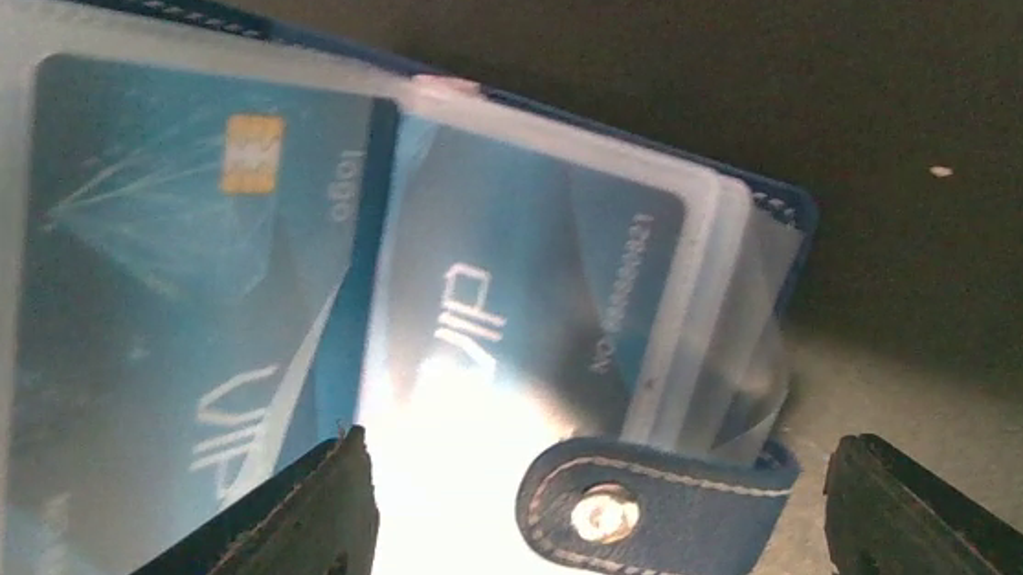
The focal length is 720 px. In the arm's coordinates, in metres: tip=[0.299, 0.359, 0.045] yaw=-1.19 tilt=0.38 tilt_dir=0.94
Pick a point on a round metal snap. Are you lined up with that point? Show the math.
Round metal snap: pixel (607, 515)
Spot straight below the gripper: (611, 451)
Error right in the picture ~ -0.001 m
Error up in the picture ~ -0.010 m
Picture right, in the arm's axes = (cos(yaw), sin(yaw)) = (cos(-1.19), sin(-1.19)) = (0.372, -0.928)
Picture up, in the arm's axes = (-sin(yaw), cos(yaw)) = (0.928, 0.372)
Move = error right * picture right + error up * picture up = -0.001 * (0.372, -0.928) + (-0.010) * (0.928, 0.372) = (-0.010, -0.003) m
Target = tip + move = (0.299, 0.359) + (-0.010, -0.003) = (0.289, 0.356) m
Length of the move = sqrt((-0.010)**2 + (-0.003)**2) = 0.010 m
Lined up (within 0.02 m)? 0.010 < 0.02, so yes
